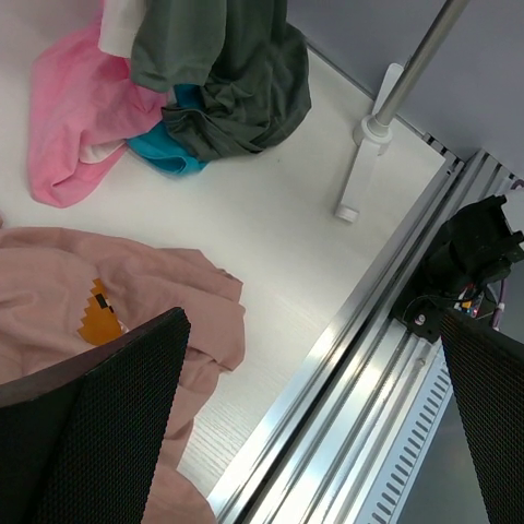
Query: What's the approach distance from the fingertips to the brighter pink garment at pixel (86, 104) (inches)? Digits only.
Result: 13.0
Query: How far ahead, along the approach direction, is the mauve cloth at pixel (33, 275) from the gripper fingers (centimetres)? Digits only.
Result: 14.1
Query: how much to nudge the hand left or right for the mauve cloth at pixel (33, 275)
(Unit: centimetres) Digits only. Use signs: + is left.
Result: 24.2
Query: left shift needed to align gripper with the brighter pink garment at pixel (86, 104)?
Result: Yes
